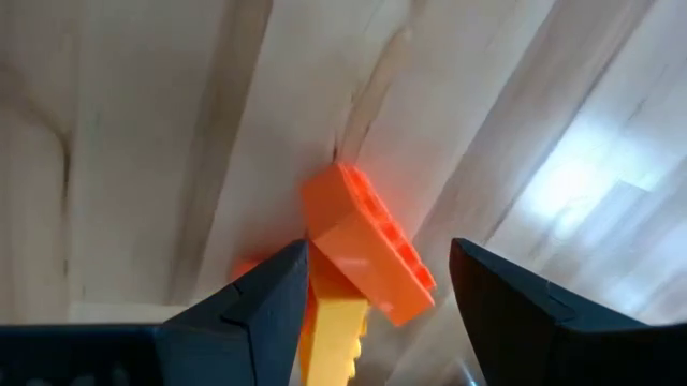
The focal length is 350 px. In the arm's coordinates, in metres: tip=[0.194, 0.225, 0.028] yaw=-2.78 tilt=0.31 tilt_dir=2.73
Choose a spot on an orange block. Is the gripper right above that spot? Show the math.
Orange block: pixel (354, 231)
Where the gripper would land: (379, 244)
Offset right in the image ≈ -0.008 m
Offset up in the image ≈ 0.006 m
Image right, in the arm's axes = (cos(yaw), sin(yaw)) = (cos(-2.78), sin(-2.78)) = (-0.935, -0.354)
Image up, in the arm's axes = (-sin(yaw), cos(yaw)) = (0.354, -0.935)
Move = offset right * image right + offset up * image up = -0.008 * (-0.935, -0.354) + 0.006 * (0.354, -0.935) = (0.010, -0.003) m
Target = tip + move = (0.194, 0.225) + (0.010, -0.003) = (0.204, 0.222) m
Distance to move = sqrt(0.010^2 + (-0.003)^2) = 0.010 m
Lined up (within 0.02 m)? 0.010 < 0.02, so yes
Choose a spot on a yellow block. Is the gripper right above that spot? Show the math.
Yellow block: pixel (335, 315)
Where the gripper would land: (379, 244)
Offset right in the image ≈ -0.016 m
Offset up in the image ≈ -0.030 m
Image right, in the arm's axes = (cos(yaw), sin(yaw)) = (cos(-2.78), sin(-2.78)) = (-0.935, -0.354)
Image up, in the arm's axes = (-sin(yaw), cos(yaw)) = (0.354, -0.935)
Move = offset right * image right + offset up * image up = -0.016 * (-0.935, -0.354) + (-0.030) * (0.354, -0.935) = (0.004, 0.034) m
Target = tip + move = (0.194, 0.225) + (0.004, 0.034) = (0.198, 0.259) m
Distance to move = sqrt(0.004^2 + 0.034^2) = 0.034 m
Lined up (within 0.02 m)? 0.034 >= 0.02, so no
